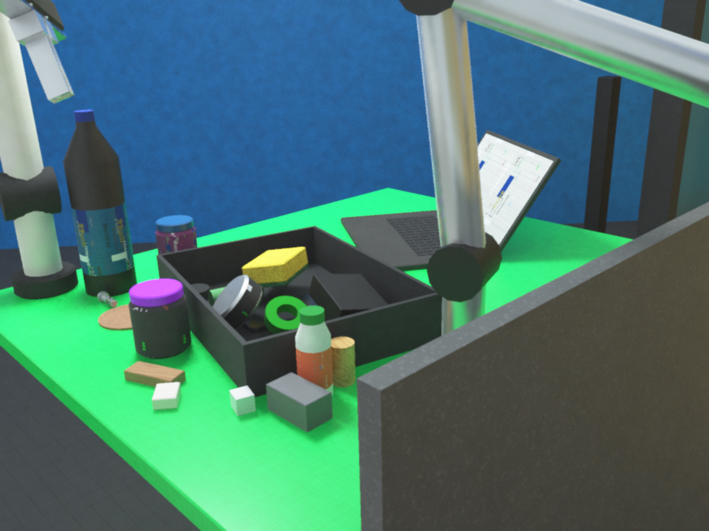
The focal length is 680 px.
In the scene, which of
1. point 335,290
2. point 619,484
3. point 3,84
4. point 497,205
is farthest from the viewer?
point 497,205

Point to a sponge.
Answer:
[277, 267]

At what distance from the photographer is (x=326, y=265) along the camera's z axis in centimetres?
126.1

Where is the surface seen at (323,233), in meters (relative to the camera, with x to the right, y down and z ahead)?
(-0.057, -0.059, 1.246)

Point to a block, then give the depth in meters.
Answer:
(242, 400), 0.808 meters

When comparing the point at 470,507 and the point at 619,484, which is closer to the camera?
the point at 470,507

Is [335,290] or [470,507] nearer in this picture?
[470,507]

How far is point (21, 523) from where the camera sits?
1932 mm

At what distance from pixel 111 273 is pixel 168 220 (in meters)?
0.132

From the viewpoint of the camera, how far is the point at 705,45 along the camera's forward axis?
632 millimetres

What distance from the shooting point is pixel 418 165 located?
14.154 feet

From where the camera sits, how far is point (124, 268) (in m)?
1.177

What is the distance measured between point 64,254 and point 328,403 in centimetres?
382.1

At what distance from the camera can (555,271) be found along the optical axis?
4.059 feet

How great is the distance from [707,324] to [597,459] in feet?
0.842

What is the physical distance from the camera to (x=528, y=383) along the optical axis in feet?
1.699

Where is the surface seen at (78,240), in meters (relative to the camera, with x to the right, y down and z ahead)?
(-0.467, -0.043, 1.153)

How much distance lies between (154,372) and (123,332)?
18.1 cm

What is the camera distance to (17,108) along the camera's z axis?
3.618 feet
